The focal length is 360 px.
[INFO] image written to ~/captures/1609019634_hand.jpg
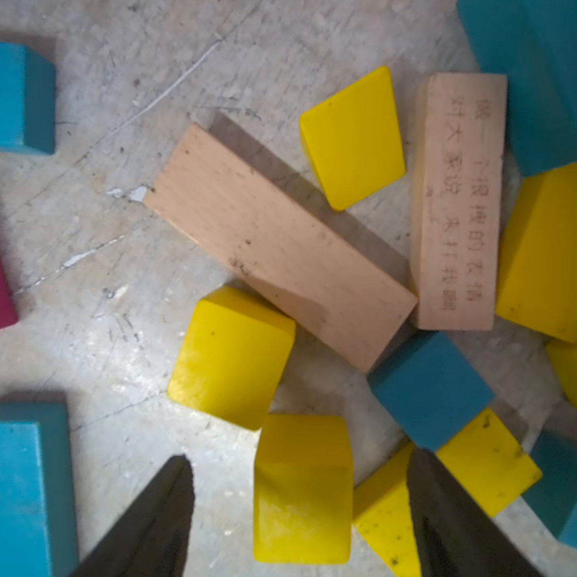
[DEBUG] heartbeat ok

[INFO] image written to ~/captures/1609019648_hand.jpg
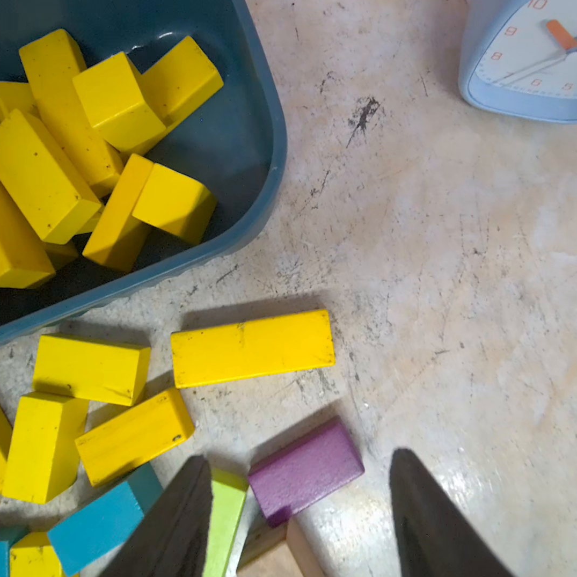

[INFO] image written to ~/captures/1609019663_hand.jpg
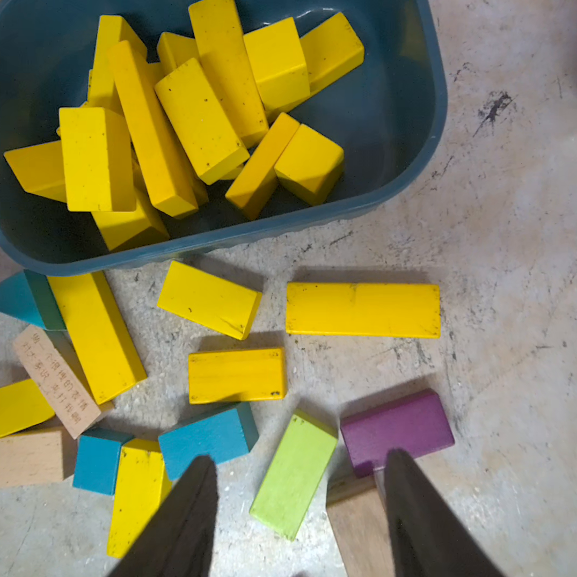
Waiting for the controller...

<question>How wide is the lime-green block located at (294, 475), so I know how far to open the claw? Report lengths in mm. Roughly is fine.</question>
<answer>30</answer>
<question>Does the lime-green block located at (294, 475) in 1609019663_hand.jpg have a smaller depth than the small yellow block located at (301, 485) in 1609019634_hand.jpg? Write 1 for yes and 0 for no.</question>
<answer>0</answer>
